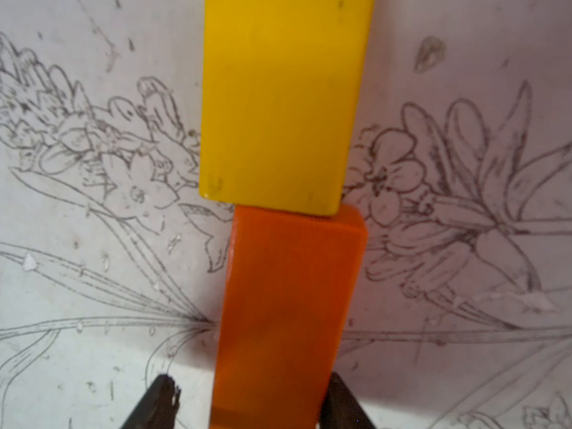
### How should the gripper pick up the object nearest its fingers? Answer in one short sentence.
Grip it gently by its two long sides and lift it without knocking what it touches.

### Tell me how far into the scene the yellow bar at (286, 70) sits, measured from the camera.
About 6.4 centimetres

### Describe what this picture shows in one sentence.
A yellow block and an orange block sit end to end on a pale surface with line drawings of flowers, with dark gripper tips at the bottom edge.

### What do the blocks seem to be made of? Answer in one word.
Wood

